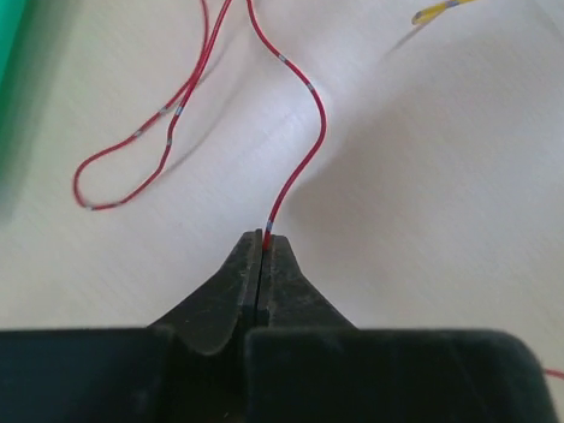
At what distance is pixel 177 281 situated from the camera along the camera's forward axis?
0.623 feet

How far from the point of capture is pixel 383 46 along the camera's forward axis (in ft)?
0.494

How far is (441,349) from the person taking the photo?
0.109 ft

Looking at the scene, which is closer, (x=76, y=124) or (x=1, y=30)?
(x=1, y=30)

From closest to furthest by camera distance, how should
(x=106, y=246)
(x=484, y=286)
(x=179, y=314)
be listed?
(x=179, y=314), (x=484, y=286), (x=106, y=246)

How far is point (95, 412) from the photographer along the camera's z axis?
0.102 ft

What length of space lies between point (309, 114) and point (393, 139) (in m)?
0.030

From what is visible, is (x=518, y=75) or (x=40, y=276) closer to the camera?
(x=518, y=75)

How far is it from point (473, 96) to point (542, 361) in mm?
98

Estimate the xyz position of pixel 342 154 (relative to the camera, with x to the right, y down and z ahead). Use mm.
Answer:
(21, -20, 163)

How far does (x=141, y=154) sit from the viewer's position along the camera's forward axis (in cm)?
17.9

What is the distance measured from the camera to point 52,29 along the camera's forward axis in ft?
0.565

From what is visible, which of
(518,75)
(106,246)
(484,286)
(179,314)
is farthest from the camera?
(106,246)

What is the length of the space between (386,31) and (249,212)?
0.079m

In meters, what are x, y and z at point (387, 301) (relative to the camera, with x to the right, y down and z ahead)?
(0.039, 0.033, 0.174)

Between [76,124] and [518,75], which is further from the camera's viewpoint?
[76,124]

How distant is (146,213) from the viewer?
0.185 meters

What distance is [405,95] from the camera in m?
0.153

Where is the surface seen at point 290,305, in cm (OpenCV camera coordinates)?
(0.2, 1.7, 8.8)

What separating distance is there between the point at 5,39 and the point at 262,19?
0.274ft

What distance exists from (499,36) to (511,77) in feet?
0.044

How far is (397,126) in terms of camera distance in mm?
157

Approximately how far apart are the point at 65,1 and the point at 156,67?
42 mm
